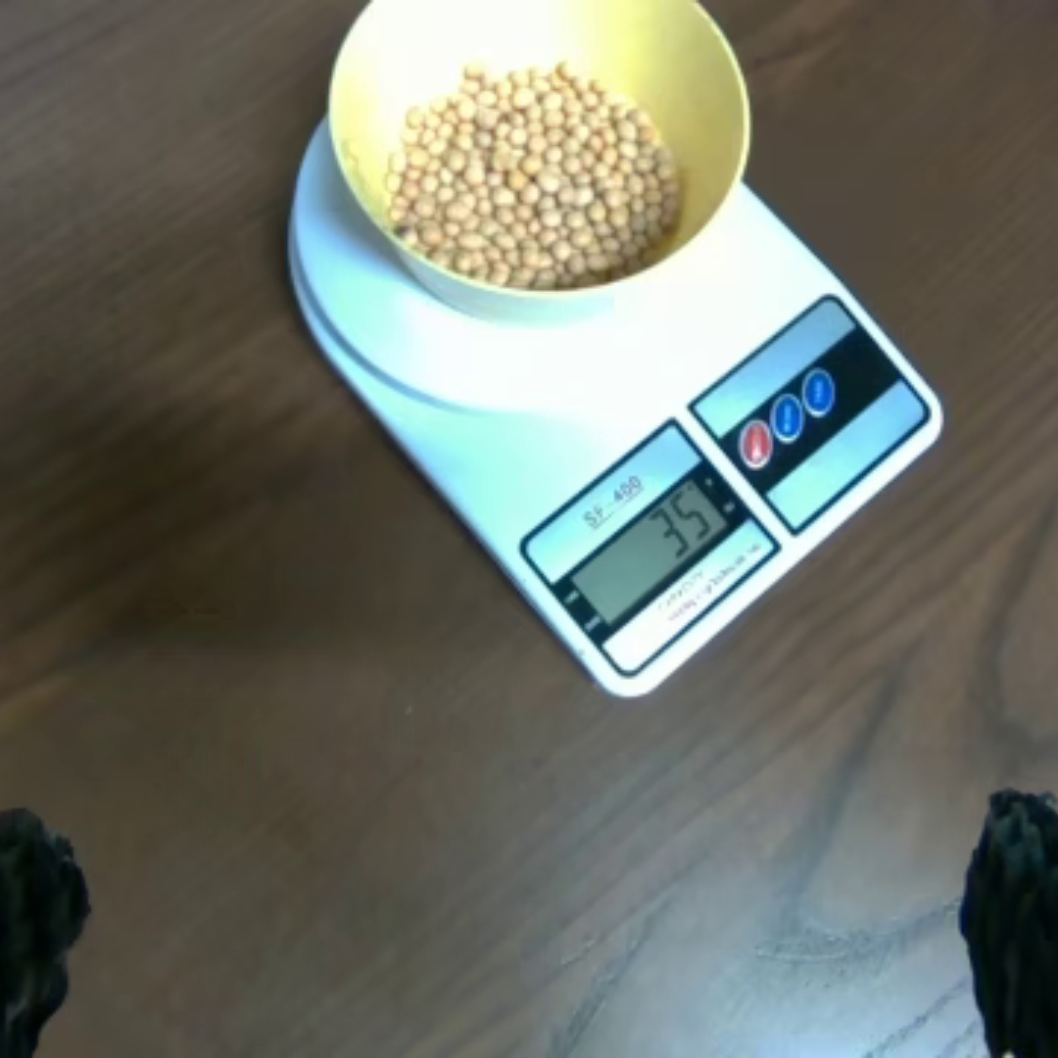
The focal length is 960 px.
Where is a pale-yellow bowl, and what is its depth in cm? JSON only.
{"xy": [648, 45], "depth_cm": 29.7}
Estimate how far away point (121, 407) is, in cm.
32.8
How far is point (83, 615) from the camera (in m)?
0.309
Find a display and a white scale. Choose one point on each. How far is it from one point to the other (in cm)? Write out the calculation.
Display: at (680, 524), depth ≈ 30.6 cm
White scale: at (653, 442), depth ≈ 31.0 cm
Difference across the image ≈ 2.8 cm
Depth difference = 31.0 − 30.6 = 0.4 cm
Total distance = √(difference across the image² + depth difference²) = √(2.8² + 0.4²) = 2.8 cm
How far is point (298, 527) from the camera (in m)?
0.320
